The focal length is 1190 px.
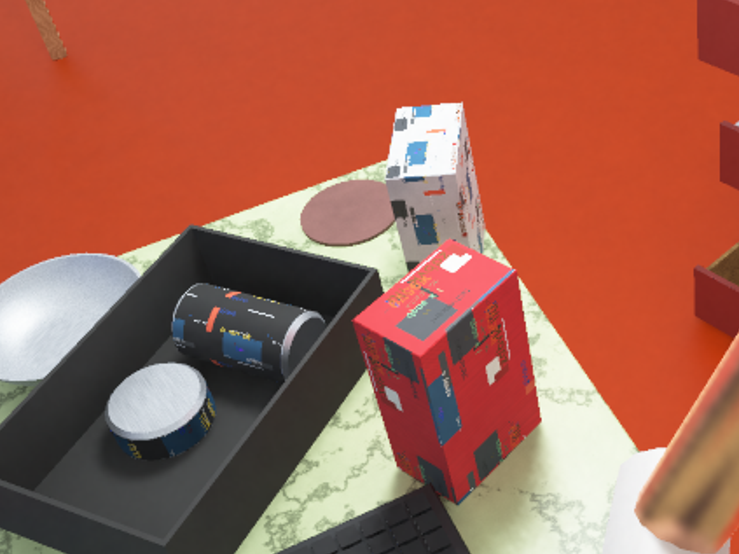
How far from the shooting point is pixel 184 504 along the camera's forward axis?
96.3 cm

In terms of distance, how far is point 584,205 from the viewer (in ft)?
8.07

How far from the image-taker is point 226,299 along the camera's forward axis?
1.04 metres

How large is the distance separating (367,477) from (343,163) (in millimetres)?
1842

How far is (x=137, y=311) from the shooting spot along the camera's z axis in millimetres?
1072

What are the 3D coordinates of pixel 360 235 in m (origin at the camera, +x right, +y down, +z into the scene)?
(-0.008, -0.041, 1.169)

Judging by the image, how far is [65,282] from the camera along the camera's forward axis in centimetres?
117.6

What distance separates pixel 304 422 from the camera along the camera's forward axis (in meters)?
0.97

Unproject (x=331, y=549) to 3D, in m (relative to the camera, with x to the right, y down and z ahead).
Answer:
(-0.028, 0.201, 0.881)

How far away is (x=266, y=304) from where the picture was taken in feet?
3.36

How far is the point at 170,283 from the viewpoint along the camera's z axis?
1.10 meters

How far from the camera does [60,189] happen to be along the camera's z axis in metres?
2.88

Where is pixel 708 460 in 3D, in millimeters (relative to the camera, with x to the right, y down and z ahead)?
(180, 98, 616)
